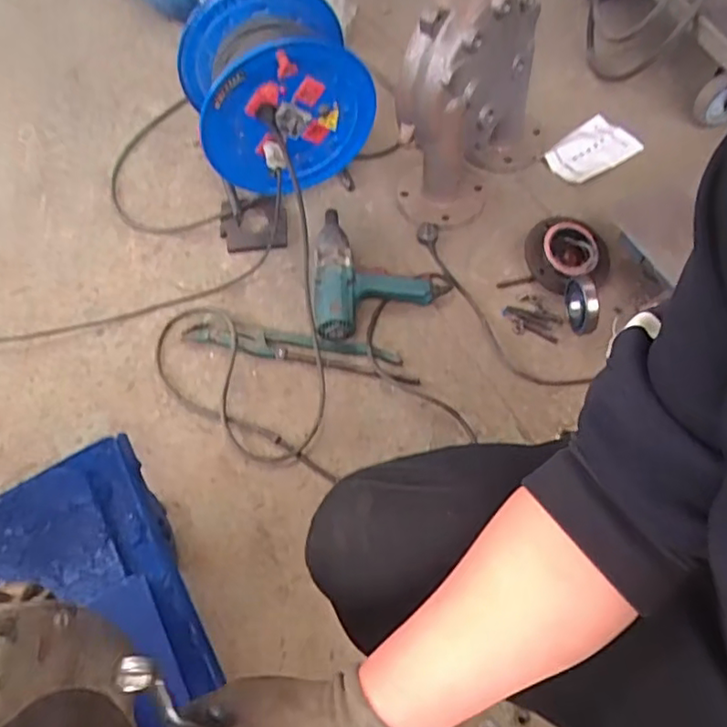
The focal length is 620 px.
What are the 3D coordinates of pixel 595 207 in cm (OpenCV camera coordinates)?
(45.1, -30.2, 119.9)

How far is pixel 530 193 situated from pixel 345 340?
1.624 ft

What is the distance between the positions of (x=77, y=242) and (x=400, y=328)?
2.192 feet

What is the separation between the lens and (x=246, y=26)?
109.0 cm

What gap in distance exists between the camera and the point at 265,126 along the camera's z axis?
1104mm

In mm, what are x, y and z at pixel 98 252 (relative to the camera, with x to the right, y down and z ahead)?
(-516, -216, 1204)

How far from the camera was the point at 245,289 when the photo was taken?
44.73 inches

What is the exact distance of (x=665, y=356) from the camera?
0.357 meters

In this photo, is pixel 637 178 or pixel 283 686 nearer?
pixel 283 686

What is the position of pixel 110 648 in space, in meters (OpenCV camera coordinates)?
(-0.182, 0.205, 0.445)

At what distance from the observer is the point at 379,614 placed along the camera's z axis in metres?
0.509

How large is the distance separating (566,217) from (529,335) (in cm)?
25.7

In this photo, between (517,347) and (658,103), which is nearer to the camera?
(517,347)

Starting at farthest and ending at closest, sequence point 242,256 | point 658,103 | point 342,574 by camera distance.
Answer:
1. point 658,103
2. point 242,256
3. point 342,574

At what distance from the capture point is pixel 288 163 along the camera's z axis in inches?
43.09

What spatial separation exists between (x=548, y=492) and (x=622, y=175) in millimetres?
1047

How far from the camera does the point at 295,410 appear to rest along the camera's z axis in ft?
3.309

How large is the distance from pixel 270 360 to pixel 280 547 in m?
0.312

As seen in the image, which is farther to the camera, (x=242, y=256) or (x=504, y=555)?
(x=242, y=256)

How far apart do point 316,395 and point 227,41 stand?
0.698m

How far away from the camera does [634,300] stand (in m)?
1.119

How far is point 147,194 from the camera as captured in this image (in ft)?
4.254

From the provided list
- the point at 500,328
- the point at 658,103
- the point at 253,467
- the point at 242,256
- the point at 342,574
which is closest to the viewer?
the point at 342,574
